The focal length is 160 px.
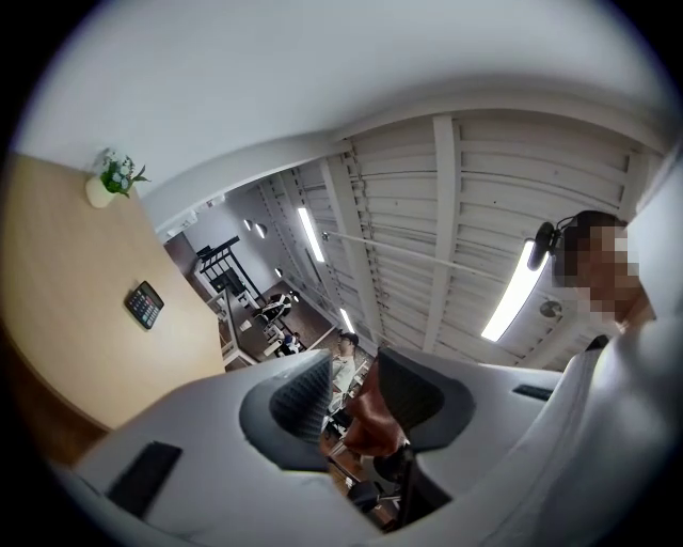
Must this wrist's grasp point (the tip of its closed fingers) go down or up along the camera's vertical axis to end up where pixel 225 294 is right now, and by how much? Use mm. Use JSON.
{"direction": "down", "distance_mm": 250}

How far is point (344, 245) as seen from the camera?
3.013m

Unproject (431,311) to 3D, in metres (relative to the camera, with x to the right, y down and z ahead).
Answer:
(1.253, 0.678, 2.423)

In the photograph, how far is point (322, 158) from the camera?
199.1cm

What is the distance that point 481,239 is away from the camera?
4.933 feet

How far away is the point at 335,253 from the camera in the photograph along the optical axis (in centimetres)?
406.5

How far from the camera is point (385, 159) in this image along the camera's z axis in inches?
69.15

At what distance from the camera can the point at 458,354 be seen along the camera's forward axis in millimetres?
2852

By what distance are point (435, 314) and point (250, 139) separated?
313.2 centimetres

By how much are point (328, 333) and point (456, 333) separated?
401.1 centimetres

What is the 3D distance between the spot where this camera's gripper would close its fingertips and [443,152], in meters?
1.577

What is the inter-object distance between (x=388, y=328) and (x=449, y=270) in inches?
130.67

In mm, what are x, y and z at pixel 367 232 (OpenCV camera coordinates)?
(240, -676, 2848)

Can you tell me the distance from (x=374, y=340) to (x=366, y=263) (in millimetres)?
2941

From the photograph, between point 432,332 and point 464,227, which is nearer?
point 464,227

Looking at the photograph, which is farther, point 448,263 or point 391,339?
point 391,339

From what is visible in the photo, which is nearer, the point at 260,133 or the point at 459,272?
the point at 260,133

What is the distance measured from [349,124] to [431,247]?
1.804m

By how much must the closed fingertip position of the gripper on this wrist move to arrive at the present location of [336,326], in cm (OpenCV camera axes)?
(-63.6, 196.9, 541.1)

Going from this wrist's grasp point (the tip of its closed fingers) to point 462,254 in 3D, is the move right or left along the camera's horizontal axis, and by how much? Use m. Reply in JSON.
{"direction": "right", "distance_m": 1.340}

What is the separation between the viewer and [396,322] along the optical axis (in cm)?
404.5

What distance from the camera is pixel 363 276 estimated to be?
3465 millimetres

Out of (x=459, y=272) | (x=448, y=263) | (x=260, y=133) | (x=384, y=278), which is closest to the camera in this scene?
(x=260, y=133)

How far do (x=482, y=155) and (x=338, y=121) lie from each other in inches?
53.55

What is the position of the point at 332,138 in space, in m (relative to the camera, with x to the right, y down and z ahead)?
(-0.261, -1.559, 1.585)

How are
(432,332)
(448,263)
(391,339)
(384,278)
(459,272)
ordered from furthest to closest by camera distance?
(391,339), (384,278), (432,332), (459,272), (448,263)

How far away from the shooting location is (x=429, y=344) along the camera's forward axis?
3136mm
